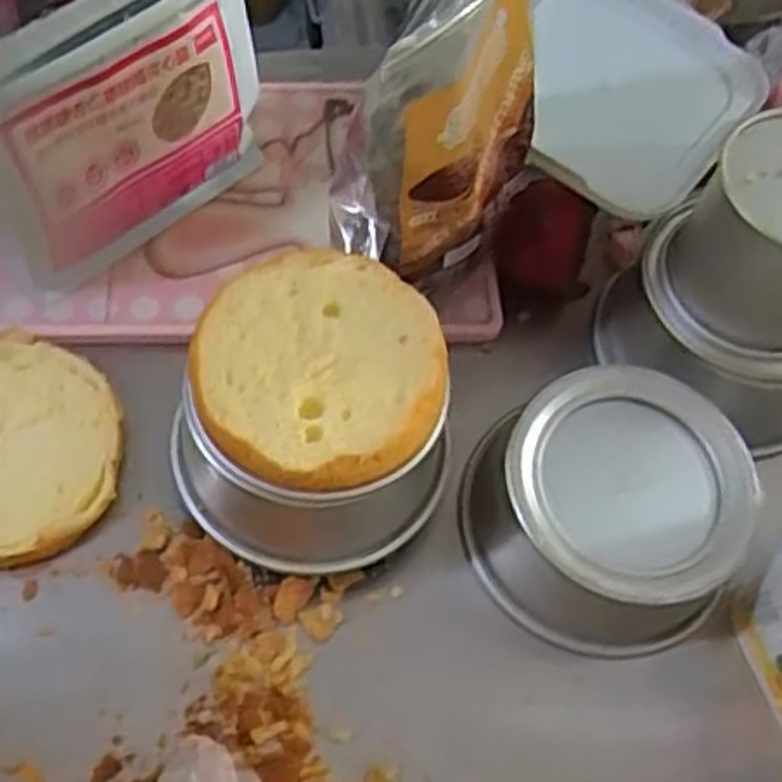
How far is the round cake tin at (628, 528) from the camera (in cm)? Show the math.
Opposite edges: (458, 505), (762, 505)
True size ≈ 17.4 cm
Size in the image = 762 - 458 = 304 px
Focal length ≈ 980 px
Depth = focal length · true size / size in the image = 980 · 17.4 / 304 = 56.1 cm
